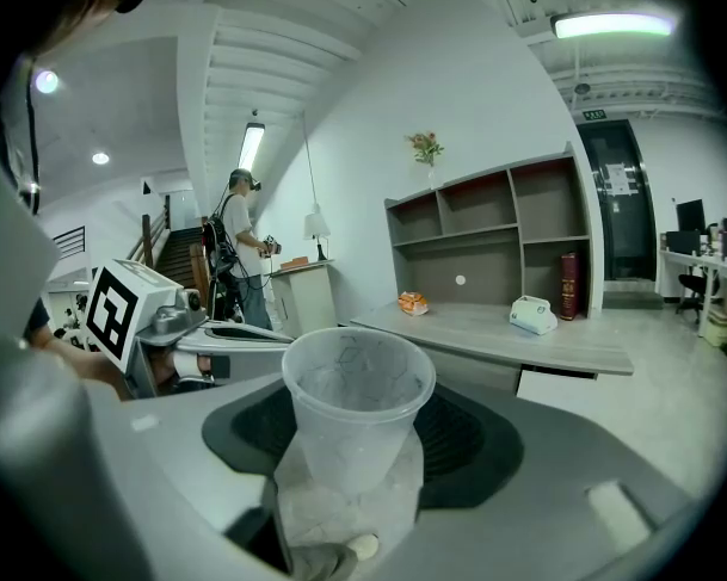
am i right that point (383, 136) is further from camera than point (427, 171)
Yes
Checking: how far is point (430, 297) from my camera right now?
1.017 m
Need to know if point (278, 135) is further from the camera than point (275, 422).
Yes
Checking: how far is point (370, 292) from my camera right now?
1.437 m
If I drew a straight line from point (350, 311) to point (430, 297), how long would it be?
0.888 m
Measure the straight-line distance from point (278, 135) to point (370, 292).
2.374 m
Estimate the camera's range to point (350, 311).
1.720 m
